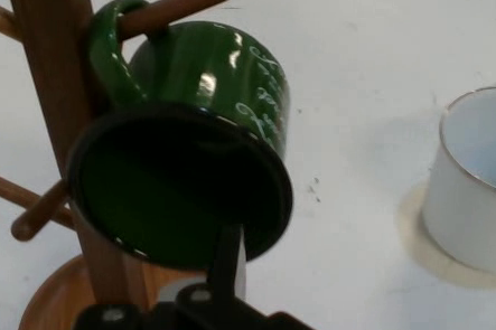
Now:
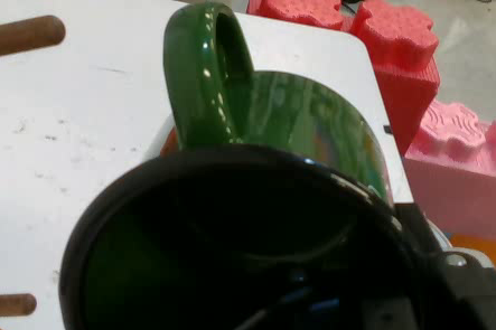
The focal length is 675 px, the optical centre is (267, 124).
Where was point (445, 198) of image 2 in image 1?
out of view
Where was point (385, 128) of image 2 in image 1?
out of view
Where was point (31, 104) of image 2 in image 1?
hidden
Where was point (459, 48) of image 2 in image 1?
out of view
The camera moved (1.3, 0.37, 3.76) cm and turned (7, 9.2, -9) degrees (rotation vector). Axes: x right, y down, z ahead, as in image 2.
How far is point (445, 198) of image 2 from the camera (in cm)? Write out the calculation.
Same point in image 1: out of view, so can't triangulate
Depth by eye ≈ 119.0 cm
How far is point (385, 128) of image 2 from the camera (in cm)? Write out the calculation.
Same point in image 1: out of view, so can't triangulate
Depth by eye ≈ 74.6 cm
